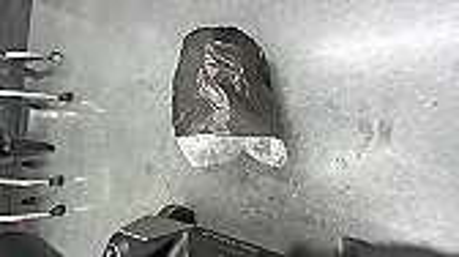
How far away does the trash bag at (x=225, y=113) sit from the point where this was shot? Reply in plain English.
Seen from the camera, the trash bag at (x=225, y=113) lies at a depth of 55.4 centimeters.
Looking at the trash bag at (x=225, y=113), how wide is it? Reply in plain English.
The trash bag at (x=225, y=113) measures 24.7 centimeters across.
